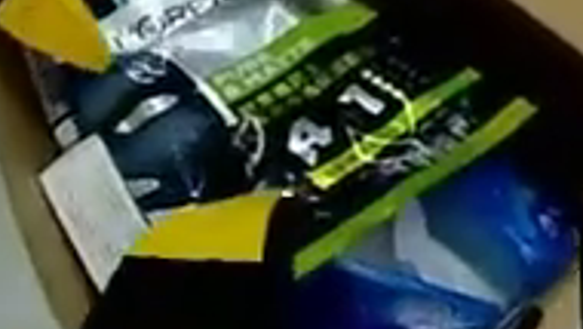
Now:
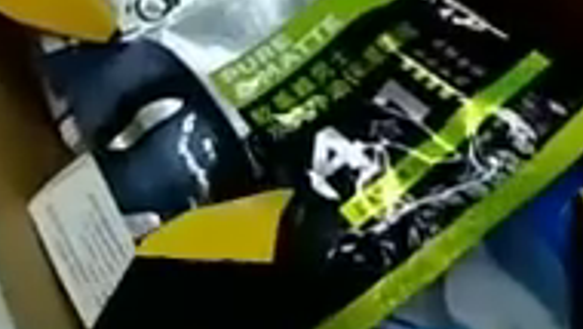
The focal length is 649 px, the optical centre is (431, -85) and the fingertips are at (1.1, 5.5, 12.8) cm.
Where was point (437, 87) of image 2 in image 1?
[390, 90]
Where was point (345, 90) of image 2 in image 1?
[316, 92]
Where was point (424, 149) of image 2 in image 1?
[379, 133]
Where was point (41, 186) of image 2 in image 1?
[50, 162]
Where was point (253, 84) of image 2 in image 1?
[239, 87]
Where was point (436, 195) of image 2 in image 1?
[388, 165]
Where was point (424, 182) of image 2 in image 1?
[379, 156]
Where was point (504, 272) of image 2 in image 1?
[441, 222]
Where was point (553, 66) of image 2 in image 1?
[483, 78]
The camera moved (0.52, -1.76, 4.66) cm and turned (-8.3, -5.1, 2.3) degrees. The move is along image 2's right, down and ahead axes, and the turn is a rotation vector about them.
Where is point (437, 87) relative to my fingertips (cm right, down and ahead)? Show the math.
Match in image 1: (390, 90)
Lens distortion: small
With the camera's turn undone = (390, 90) rotated by (8.3, 5.1, -2.3) degrees = (453, -8)
Disparity in y = -8 - 87 = -95 px
Pixels from centre = -8 - (-85) = 77 px
Depth = (focal length * move down - pixels from centre * move ahead) / disparity = (649 * (-1.76) - 77 * 4.66) / (-95) = (-1142.24 - 358.82) / (-95) = -1501.06 / (-95) = 15.8 cm
Right of the camera = (x - centre x) * depth / focal length = (437 - 431) * 15.8 / 649 = 0.1 cm
Down from the camera = (y - centre y) * depth / focal length = (87 - (-85)) * 15.8 / 649 = 4.2 cm
From the fingertips = (right, down, depth) - fingertips = (0.1, 4.2, 15.8) - (1.1, 5.5, 12.8) = (-1.0, -1.3, 3.0) cm
If I closed now, would that point be between the fingertips? no
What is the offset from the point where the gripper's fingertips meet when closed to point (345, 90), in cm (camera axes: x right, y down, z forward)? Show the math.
Match in image 1: (316, 92)
Lens distortion: small
With the camera's turn undone = (316, 92) rotated by (8.3, 5.1, -2.3) degrees = (382, -4)
Disparity in y = -4 - 90 = -94 px
Pixels from centre = -4 - (-85) = 81 px
Depth = (focal length * move down - pixels from centre * move ahead) / disparity = (649 * (-1.76) - 81 * 4.66) / (-94) = (-1142.24 - 377.46) / (-94) = -1519.7 / (-94) = 16.2 cm
Right of the camera = (x - centre x) * depth / focal length = (345 - 431) * 16.2 / 649 = -2.1 cm
Down from the camera = (y - centre y) * depth / focal length = (90 - (-85)) * 16.2 / 649 = 4.4 cm
From the fingertips = (right, down, depth) - fingertips = (-2.1, 4.4, 16.2) - (1.1, 5.5, 12.8) = (-3.2, -1.1, 3.4) cm
If I closed now, would that point be between the fingertips? no
